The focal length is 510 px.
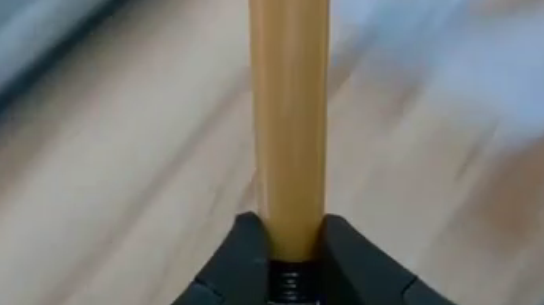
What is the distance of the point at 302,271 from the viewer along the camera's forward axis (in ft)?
0.32

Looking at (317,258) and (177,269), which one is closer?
(317,258)

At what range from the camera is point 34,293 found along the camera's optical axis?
24.2 cm

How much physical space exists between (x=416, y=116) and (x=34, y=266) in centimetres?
22.7

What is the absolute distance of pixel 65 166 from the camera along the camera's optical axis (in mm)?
273

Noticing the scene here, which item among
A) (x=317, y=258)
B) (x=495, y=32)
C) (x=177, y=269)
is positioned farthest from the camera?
(x=495, y=32)

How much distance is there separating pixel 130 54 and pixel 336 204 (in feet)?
0.50

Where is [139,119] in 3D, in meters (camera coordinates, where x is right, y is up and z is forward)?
(-0.076, 0.019, 0.291)

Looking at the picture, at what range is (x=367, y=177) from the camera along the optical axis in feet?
0.94

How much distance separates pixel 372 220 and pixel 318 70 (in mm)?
196

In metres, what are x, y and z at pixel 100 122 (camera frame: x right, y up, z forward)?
(-0.098, 0.017, 0.287)

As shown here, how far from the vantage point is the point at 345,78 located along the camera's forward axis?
1.040 ft

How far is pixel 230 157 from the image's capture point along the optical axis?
28.6 cm

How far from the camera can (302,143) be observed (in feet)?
0.31

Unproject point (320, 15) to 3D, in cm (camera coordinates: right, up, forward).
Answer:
(0.8, 2.4, 9.2)

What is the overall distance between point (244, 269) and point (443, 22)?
308 millimetres

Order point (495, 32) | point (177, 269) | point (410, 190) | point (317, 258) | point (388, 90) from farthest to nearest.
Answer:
point (495, 32)
point (388, 90)
point (410, 190)
point (177, 269)
point (317, 258)

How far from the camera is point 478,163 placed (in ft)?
0.98

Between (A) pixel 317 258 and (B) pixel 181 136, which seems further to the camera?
(B) pixel 181 136

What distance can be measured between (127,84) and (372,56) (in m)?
0.15

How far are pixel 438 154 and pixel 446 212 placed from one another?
0.117 feet

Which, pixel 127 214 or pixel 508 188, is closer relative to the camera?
pixel 127 214

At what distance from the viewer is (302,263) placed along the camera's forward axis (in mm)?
99
